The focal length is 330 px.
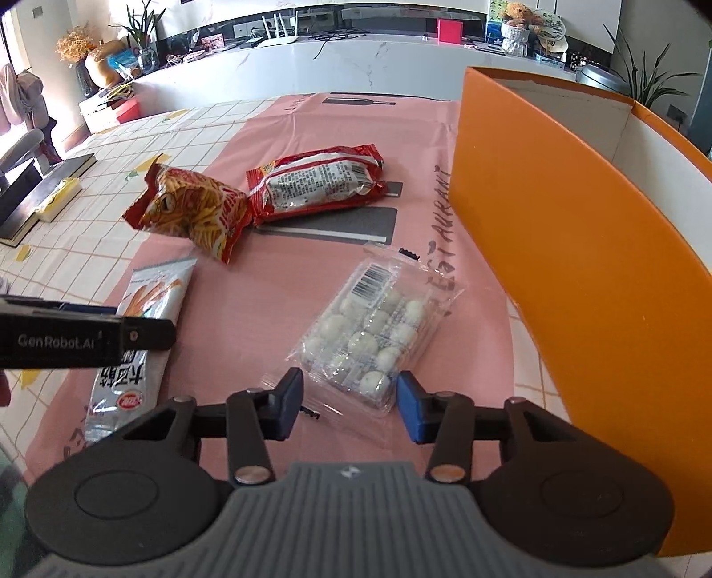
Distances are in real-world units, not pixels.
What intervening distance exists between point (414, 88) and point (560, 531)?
5.567 feet

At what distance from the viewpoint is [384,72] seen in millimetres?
1309

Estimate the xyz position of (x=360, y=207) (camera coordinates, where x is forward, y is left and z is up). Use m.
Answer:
(0.256, -0.007, 0.071)

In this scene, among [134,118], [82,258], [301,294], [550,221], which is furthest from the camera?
[134,118]

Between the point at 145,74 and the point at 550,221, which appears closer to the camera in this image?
the point at 550,221

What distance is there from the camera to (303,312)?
20.0 centimetres

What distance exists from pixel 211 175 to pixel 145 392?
0.240 metres

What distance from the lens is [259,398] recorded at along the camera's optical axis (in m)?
0.097

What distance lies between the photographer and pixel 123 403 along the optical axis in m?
0.147

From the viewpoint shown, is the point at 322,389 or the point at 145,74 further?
the point at 145,74

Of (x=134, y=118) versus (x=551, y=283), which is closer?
(x=551, y=283)

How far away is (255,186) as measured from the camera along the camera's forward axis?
0.271 meters

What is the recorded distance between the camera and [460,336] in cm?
18.4

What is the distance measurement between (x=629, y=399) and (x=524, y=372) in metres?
0.068

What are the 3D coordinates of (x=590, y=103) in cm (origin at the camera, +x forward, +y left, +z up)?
(19.7, -20.8, 17.1)

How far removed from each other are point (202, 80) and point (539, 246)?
195.4 cm

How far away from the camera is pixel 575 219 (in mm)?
124

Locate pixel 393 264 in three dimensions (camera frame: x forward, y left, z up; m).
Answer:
(0.209, -0.026, 0.021)

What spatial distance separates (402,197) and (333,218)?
6.1cm

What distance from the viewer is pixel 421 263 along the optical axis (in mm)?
217

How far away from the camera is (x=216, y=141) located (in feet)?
1.173

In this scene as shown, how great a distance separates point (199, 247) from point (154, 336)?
9.4cm

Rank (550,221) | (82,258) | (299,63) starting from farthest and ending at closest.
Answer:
(299,63) > (82,258) > (550,221)
